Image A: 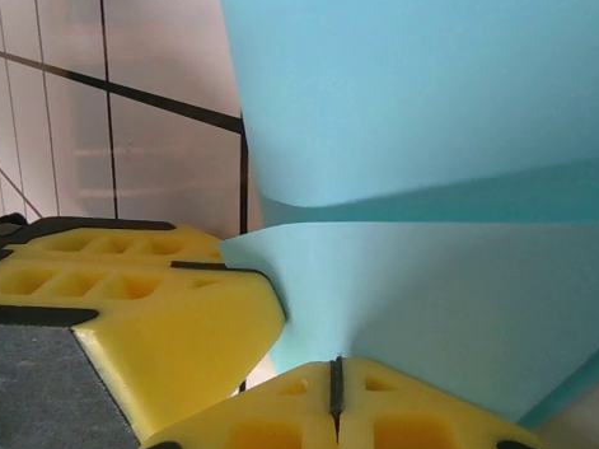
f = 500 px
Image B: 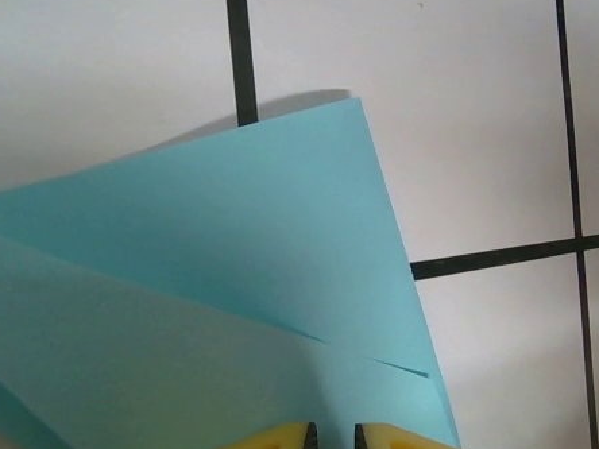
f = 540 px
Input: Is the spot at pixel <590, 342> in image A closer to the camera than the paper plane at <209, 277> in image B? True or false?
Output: true
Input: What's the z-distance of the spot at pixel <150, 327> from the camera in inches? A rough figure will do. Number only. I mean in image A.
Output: 4
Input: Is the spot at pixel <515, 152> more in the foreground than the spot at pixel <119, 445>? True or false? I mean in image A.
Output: true
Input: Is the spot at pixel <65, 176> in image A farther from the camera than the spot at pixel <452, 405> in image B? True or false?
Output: true
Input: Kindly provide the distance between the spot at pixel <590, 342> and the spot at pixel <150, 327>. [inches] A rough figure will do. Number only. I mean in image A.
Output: 3
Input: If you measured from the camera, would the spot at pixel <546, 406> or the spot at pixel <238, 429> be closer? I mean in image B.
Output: spot at pixel <238, 429>
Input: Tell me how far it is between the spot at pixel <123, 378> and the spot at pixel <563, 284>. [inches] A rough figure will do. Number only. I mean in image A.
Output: 3
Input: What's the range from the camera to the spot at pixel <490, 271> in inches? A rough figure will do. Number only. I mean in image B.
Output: 5
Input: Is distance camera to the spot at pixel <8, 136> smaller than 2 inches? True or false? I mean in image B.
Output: false
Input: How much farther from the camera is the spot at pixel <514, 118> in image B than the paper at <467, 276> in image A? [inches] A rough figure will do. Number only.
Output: 2
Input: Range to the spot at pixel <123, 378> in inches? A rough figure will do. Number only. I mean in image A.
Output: 4
